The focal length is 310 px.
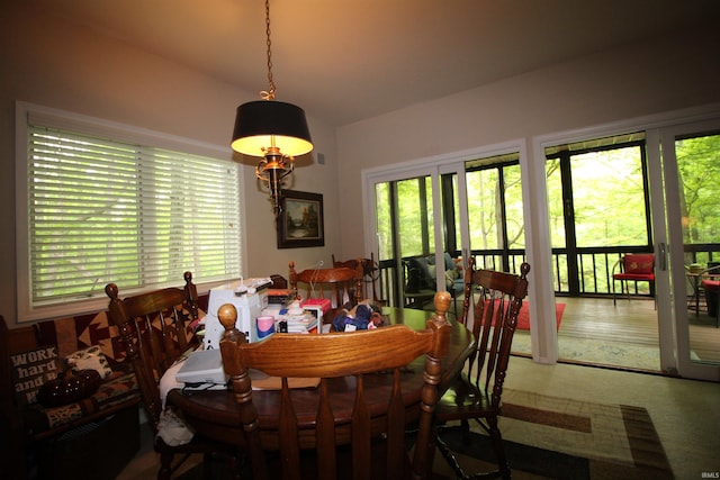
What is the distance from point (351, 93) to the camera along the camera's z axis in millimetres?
3309

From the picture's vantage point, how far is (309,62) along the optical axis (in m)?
2.68

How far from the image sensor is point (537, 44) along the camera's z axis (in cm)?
257

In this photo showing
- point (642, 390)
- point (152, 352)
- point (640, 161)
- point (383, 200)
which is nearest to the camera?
point (152, 352)

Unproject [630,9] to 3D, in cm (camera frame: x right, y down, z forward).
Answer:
(194, -165, 220)

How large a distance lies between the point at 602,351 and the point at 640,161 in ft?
12.9

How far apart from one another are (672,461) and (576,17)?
114 inches

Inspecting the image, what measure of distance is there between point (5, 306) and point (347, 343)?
233 cm

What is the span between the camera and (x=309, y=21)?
218 cm

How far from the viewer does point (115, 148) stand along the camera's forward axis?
2.28 metres

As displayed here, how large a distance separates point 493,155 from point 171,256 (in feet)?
10.7

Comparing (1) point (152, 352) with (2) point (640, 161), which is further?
(2) point (640, 161)

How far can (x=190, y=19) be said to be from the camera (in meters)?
2.10

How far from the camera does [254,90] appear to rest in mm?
3162

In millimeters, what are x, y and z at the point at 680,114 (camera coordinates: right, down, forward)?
(2599, -1023, 2486)

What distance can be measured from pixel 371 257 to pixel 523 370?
2.05 metres

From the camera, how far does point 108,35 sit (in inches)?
87.2

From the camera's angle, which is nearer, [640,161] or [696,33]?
[696,33]

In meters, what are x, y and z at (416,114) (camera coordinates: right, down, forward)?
(0.68, -1.50, 3.66)

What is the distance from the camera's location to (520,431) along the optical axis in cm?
197

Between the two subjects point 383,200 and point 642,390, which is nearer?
point 642,390

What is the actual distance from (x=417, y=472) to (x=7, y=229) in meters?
2.53

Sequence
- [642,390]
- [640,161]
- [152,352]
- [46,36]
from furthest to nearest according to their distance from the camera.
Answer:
[640,161] > [642,390] > [46,36] > [152,352]
